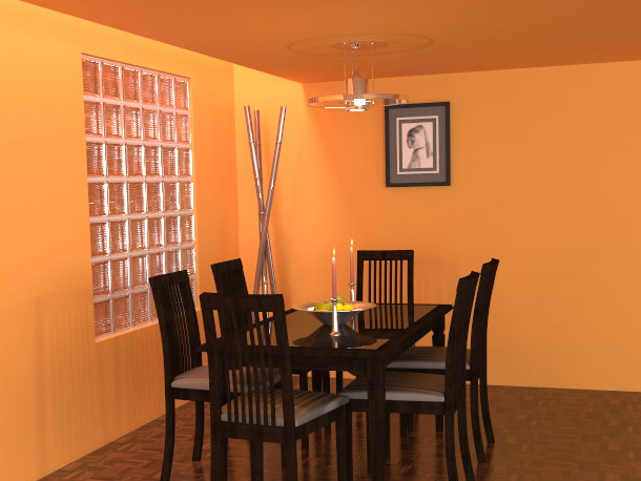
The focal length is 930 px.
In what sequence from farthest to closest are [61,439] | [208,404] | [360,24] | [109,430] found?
1. [208,404]
2. [109,430]
3. [61,439]
4. [360,24]

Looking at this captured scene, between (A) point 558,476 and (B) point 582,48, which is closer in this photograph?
(A) point 558,476

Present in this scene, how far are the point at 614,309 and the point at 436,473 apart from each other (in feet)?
5.98

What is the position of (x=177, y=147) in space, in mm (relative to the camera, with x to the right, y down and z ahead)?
(-746, -482, 4833)

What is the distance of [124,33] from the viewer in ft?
14.1

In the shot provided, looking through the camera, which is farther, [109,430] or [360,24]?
[109,430]

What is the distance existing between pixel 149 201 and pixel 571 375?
2425 millimetres

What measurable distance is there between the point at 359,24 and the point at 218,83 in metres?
1.96

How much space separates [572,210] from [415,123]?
3.16 ft

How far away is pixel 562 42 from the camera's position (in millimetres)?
4140

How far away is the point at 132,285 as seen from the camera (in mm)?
4363

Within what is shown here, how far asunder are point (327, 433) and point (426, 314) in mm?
764

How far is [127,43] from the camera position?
14.2 ft

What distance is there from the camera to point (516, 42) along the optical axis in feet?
13.4

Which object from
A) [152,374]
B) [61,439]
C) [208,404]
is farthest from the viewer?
[208,404]

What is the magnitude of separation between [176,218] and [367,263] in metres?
1.18

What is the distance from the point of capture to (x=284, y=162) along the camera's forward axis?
547cm

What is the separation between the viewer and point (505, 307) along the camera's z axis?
514 cm

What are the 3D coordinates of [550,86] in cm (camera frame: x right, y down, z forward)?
(120, -81, 500)

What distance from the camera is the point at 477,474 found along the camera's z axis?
11.8ft

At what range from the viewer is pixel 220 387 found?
9.77 feet

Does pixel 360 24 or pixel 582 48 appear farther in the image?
pixel 582 48

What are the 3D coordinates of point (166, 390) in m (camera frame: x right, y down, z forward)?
(-0.59, 0.57, 3.53)
